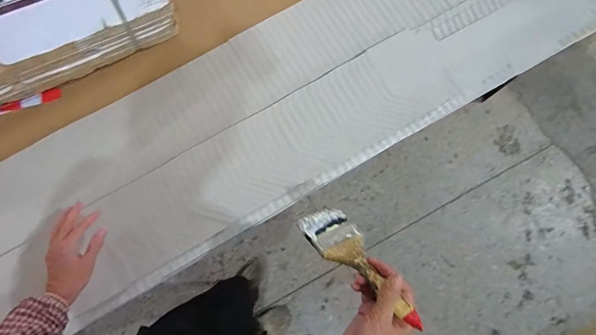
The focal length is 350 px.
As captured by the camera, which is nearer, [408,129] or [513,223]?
[408,129]

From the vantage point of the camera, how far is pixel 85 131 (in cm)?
69.9

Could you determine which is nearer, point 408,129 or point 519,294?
point 408,129

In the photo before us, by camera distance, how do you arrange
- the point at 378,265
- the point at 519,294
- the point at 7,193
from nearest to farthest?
1. the point at 378,265
2. the point at 7,193
3. the point at 519,294

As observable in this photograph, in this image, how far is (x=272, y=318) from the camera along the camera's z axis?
130.7 centimetres

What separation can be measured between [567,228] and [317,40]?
1.291 meters

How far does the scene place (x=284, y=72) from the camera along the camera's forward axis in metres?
0.713

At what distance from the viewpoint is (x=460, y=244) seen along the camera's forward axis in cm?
138.1

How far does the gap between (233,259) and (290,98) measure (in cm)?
85.3

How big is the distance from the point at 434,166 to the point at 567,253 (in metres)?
0.568

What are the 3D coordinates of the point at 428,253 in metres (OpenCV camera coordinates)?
(0.494, 0.329, 1.374)

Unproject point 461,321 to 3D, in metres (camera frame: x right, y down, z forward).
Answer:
(0.586, 0.556, 1.311)

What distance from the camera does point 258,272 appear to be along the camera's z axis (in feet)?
4.204

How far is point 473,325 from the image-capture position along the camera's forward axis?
1312 millimetres

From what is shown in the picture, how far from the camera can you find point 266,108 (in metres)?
0.696

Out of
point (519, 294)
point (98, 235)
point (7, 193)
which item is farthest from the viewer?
point (519, 294)

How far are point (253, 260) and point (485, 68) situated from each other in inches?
38.87

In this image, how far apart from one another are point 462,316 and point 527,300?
0.822 feet

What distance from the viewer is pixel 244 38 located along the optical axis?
2.410 feet

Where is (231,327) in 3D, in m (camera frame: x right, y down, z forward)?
(-0.147, 0.351, 0.773)

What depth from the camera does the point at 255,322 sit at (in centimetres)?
121.3

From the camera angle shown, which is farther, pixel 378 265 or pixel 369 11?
pixel 369 11

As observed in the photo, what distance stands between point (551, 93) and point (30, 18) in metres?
1.774
